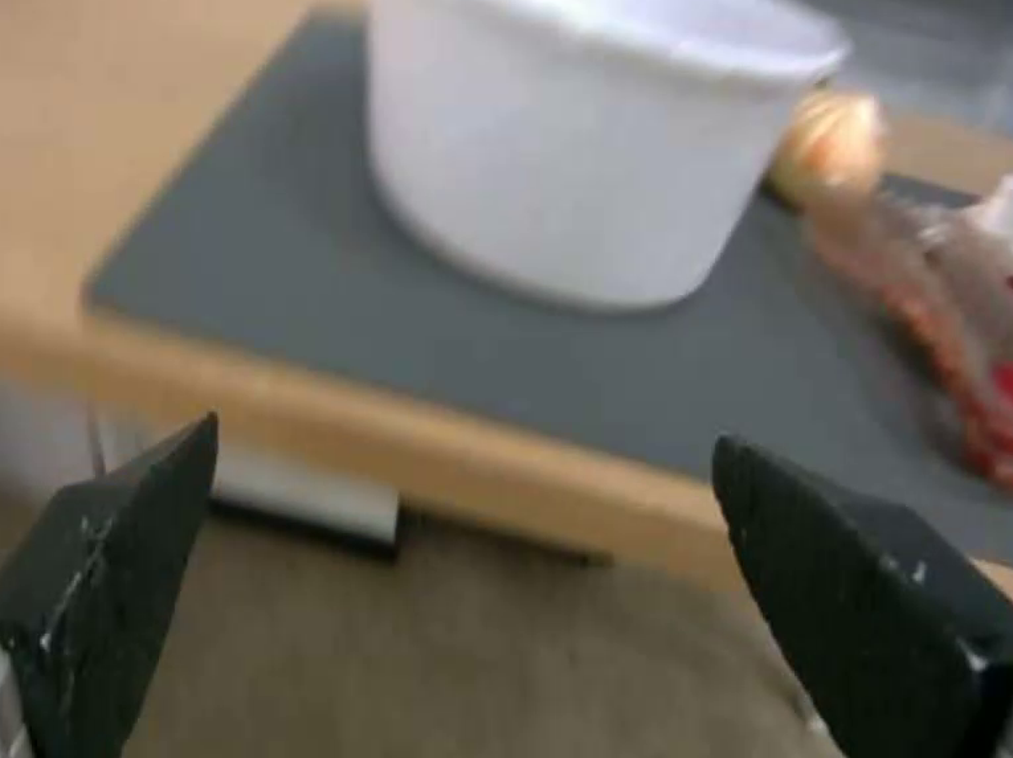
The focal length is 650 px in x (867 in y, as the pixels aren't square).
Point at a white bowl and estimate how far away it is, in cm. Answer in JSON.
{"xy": [587, 136], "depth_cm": 26.3}
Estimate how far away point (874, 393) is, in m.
0.301
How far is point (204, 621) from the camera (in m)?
1.066
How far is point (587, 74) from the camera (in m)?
0.248
